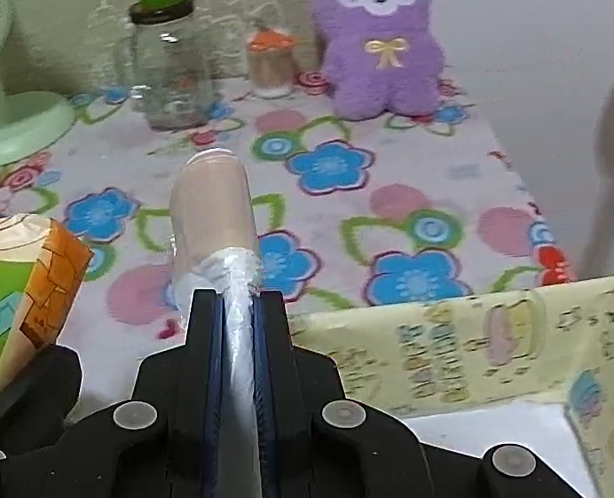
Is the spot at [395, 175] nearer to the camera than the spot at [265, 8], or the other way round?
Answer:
The spot at [395, 175]
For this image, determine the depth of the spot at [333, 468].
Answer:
7.9 cm
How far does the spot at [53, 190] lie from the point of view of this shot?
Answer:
51.3 cm
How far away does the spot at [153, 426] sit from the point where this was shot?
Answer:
8.0 cm
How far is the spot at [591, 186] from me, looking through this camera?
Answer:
85.8 cm
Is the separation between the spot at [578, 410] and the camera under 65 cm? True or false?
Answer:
True
